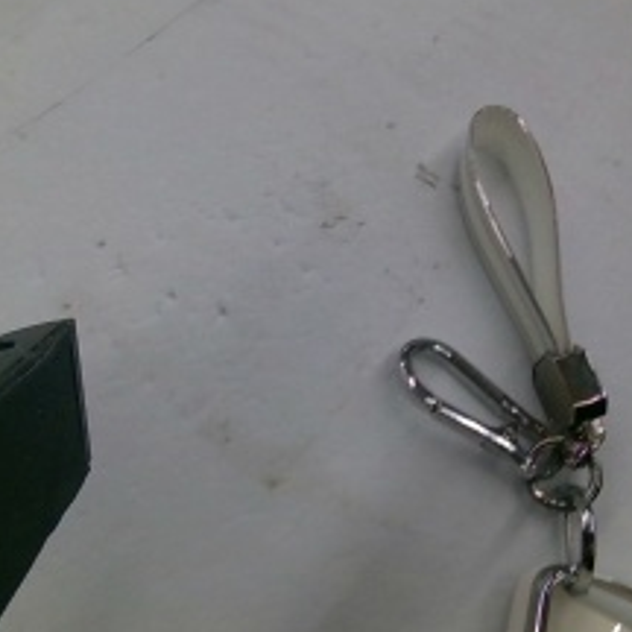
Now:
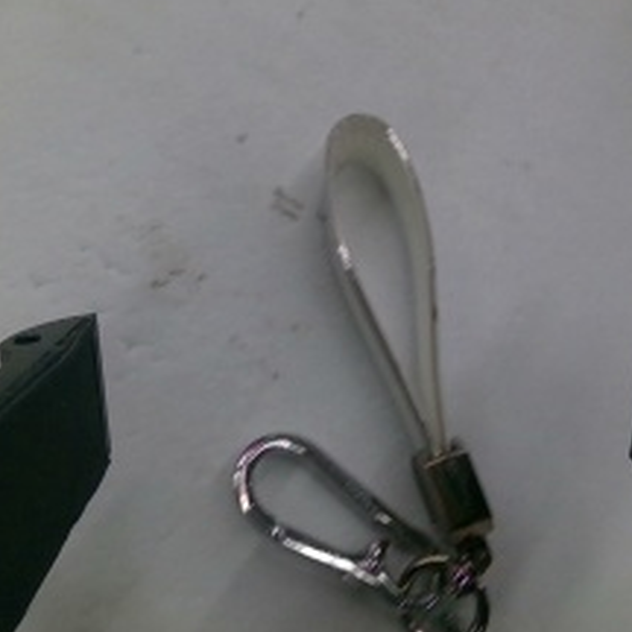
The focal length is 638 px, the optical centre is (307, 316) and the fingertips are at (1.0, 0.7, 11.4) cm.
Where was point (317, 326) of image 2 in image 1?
[454, 266]
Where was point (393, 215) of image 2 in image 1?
[512, 189]
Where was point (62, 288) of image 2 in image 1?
[251, 222]
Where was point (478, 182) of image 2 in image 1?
[582, 170]
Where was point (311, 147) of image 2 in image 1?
[445, 136]
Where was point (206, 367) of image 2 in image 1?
[366, 289]
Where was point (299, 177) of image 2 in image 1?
[436, 157]
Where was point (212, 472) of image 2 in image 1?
[372, 367]
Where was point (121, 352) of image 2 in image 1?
[298, 274]
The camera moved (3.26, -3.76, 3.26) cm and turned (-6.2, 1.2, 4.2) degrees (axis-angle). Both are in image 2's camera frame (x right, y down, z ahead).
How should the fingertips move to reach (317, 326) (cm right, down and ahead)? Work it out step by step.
In image 1: (454, 266)
Lens distortion: small
Without the rotation = (454, 266) rotated by (6.2, -1.2, -4.2) degrees = (435, 186)
Parallax in y = 186 - 326 = -140 px
Pixels from centre = 186 - 316 = -130 px
Depth = (focal length * move down - pixels from centre * move ahead) / parallax = (638 * (-3.76) - (-130) * 3.26) / (-140) = (-2398.88 - (-423.8)) / (-140) = -1975.08 / (-140) = 14.1 cm
Right of the camera = (x - centre x) * depth / focal length = (317 - 307) * 14.1 / 638 = 0.2 cm
Down from the camera = (y - centre y) * depth / focal length = (326 - 316) * 14.1 / 638 = 0.2 cm
From the fingertips = (right, down, depth) - fingertips = (0.2, 0.2, 14.1) - (1.0, 0.7, 11.4) = (-0.8, -0.5, 2.7) cm
Is that point where the fingertips would close? no
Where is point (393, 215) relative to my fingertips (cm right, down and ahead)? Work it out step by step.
In image 1: (512, 189)
Lens distortion: small
Without the rotation = (512, 189) rotated by (6.2, -1.2, -4.2) degrees = (491, 102)
Parallax in y = 102 - 215 = -113 px
Pixels from centre = 102 - 316 = -214 px
Depth = (focal length * move down - pixels from centre * move ahead) / parallax = (638 * (-3.76) - (-214) * 3.26) / (-113) = (-2398.88 - (-697.64)) / (-113) = -1701.24 / (-113) = 15.1 cm
Right of the camera = (x - centre x) * depth / focal length = (393 - 307) * 15.1 / 638 = 2.0 cm
Down from the camera = (y - centre y) * depth / focal length = (215 - 316) * 15.1 / 638 = -2.4 cm
From the fingertips = (right, down, depth) - fingertips = (2.0, -2.4, 15.1) - (1.0, 0.7, 11.4) = (1.0, -3.1, 3.7) cm
Is that point where the fingertips would close? no
